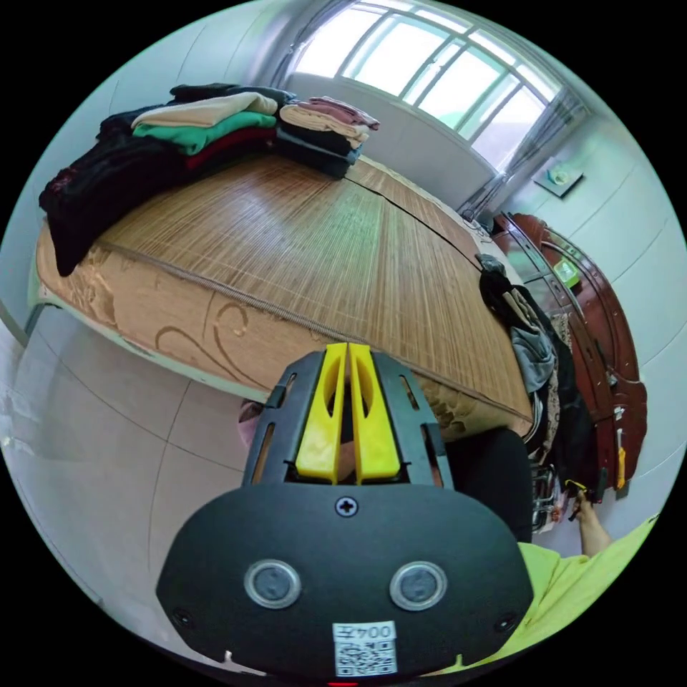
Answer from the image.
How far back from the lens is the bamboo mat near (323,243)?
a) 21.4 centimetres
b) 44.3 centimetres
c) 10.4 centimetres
b) 44.3 centimetres
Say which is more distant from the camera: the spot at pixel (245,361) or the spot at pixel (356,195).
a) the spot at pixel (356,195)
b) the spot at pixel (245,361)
a) the spot at pixel (356,195)
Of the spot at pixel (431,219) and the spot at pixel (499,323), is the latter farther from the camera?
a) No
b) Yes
a) No
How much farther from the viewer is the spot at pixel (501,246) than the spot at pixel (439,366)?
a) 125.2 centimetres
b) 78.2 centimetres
a) 125.2 centimetres
